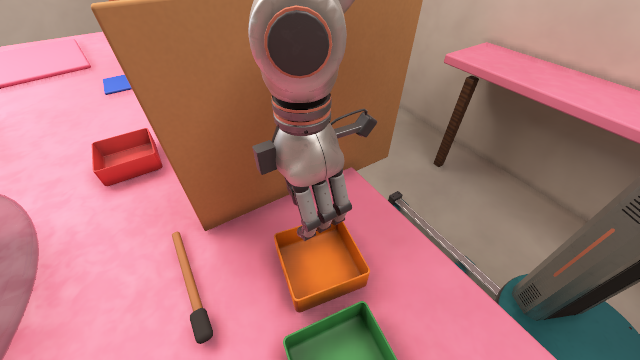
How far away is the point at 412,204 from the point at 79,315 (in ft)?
4.833

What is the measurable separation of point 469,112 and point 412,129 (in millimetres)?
410

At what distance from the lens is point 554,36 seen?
132.3cm

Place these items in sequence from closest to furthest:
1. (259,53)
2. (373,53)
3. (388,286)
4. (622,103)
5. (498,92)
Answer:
(259,53) → (388,286) → (373,53) → (622,103) → (498,92)

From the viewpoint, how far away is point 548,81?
4.003 feet

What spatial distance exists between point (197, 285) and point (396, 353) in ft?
1.118

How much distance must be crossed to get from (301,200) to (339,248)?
0.829ft

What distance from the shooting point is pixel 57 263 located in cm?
50.4

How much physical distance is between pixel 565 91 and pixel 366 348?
1373mm

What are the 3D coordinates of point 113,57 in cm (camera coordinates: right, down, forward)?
(-92.0, -54.6, 121.7)

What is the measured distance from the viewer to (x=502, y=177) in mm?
1744

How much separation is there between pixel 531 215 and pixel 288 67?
5.931 feet

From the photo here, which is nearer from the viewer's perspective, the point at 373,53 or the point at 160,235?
the point at 373,53

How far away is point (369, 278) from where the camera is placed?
483 mm

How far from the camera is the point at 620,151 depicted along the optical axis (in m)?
1.276

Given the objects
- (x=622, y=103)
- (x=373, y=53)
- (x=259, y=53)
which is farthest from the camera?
(x=622, y=103)

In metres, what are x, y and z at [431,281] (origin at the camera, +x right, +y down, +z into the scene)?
(0.195, 0.178, 0.479)

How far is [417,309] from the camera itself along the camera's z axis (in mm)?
445

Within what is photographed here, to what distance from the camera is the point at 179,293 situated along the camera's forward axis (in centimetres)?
46.4

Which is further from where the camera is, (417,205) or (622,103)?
(417,205)

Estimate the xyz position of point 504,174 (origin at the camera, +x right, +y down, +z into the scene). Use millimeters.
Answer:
(1192, -36, 1764)

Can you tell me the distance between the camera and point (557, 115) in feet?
4.696

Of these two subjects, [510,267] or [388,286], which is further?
[510,267]
